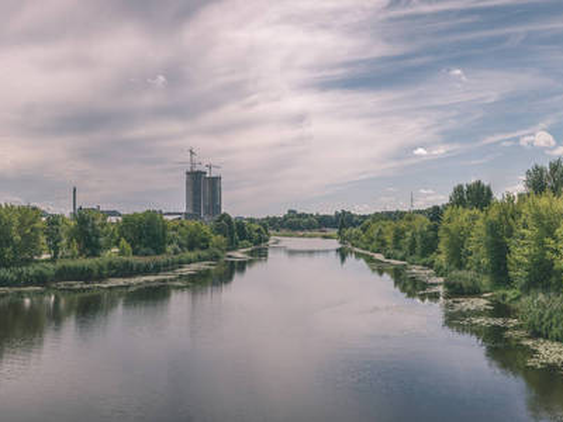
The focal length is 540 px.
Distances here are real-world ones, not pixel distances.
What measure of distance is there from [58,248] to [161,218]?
1602 centimetres

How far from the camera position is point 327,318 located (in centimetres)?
3241

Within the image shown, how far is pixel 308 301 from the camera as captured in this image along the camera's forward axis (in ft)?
131

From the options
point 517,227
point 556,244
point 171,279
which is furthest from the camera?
point 171,279

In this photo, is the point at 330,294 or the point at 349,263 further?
the point at 349,263

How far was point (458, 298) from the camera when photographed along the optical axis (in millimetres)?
38889

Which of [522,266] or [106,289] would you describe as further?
[106,289]

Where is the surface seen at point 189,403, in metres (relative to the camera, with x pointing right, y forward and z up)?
(-2.93, 16.98, -6.09)

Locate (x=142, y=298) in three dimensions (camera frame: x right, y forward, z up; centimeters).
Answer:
(-1055, 4068, -669)

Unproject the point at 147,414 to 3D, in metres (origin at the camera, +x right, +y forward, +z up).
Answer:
(-4.01, 15.93, -6.05)

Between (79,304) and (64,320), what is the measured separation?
628cm

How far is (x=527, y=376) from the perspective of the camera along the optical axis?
19.7m

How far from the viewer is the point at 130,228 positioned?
2756 inches

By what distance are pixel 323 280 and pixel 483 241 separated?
60.0 ft

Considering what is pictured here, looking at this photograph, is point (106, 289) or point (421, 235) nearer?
point (106, 289)

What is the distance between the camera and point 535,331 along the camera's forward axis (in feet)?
86.4

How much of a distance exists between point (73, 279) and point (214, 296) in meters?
17.1

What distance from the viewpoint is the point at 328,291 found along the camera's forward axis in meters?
45.4

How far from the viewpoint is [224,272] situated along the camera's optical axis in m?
64.6

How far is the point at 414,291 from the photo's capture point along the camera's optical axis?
43.6m

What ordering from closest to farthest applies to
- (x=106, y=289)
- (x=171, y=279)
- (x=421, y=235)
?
(x=106, y=289) < (x=171, y=279) < (x=421, y=235)

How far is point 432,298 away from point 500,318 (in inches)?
349

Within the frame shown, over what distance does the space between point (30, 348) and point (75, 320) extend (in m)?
7.24
